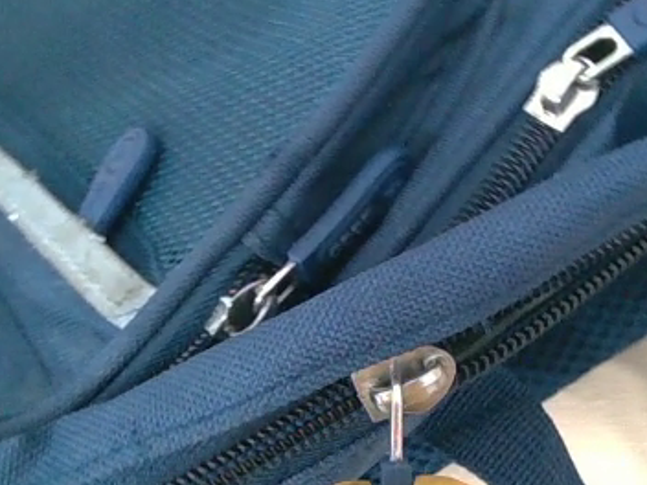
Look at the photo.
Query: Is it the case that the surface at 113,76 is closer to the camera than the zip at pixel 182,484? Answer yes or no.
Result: no
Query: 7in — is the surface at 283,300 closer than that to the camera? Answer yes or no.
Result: yes
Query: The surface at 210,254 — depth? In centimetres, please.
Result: Relative to the camera, the surface at 210,254 sits at a depth of 12.8cm.
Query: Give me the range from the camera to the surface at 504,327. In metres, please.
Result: The surface at 504,327 sits 0.108m from the camera.
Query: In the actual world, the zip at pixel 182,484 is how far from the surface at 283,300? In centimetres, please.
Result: The segment joining the zip at pixel 182,484 and the surface at 283,300 has a length of 3.3cm.
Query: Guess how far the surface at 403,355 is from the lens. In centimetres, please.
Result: From the lens, the surface at 403,355 is about 9.7cm away.
